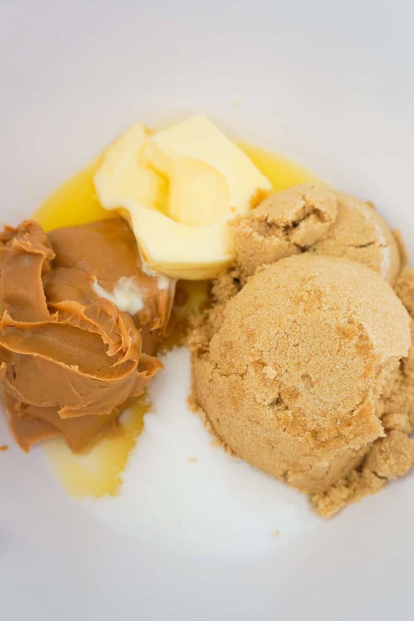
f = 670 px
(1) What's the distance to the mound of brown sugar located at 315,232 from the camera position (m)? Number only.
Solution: 0.214
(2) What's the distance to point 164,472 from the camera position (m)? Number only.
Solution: 0.216
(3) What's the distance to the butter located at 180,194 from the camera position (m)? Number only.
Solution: 0.226
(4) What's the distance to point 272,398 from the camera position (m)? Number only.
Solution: 0.195
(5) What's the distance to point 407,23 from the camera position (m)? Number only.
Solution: 0.219
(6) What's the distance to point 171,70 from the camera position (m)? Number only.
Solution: 0.235
